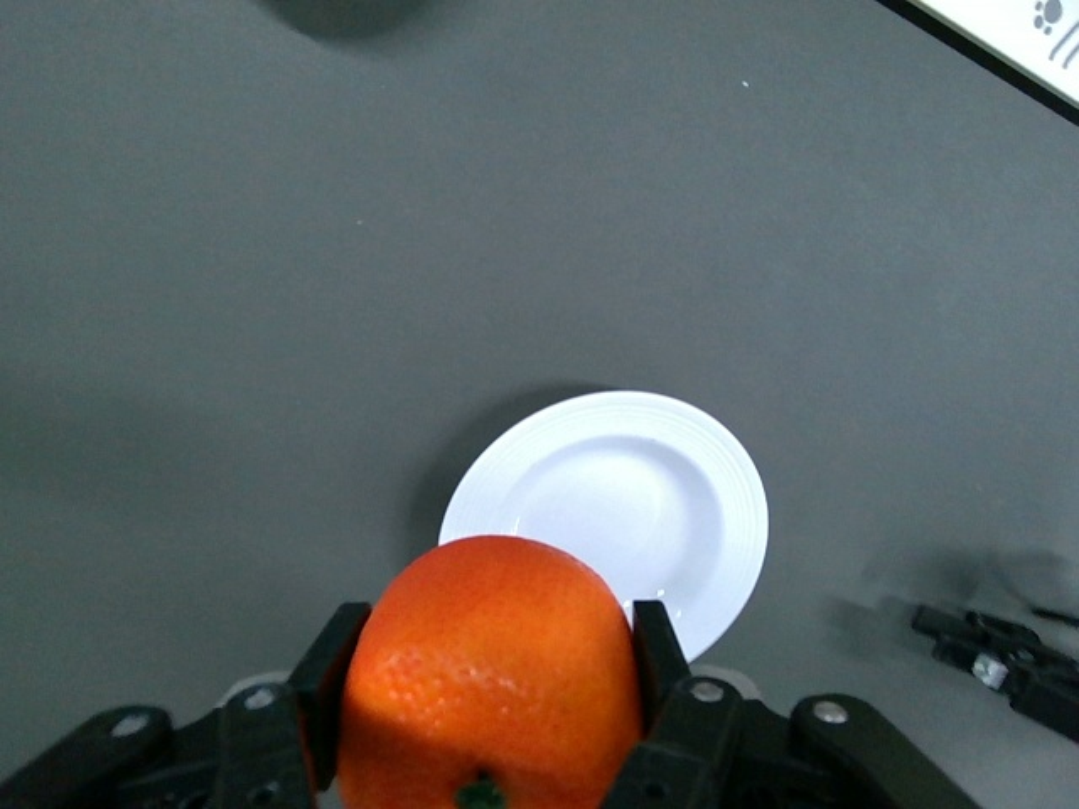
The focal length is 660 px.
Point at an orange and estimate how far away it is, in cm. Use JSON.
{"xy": [493, 695], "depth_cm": 11.3}
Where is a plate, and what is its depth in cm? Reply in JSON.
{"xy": [631, 481], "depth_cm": 43.2}
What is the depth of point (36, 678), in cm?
41.4
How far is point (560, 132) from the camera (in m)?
0.37
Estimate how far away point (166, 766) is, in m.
0.10
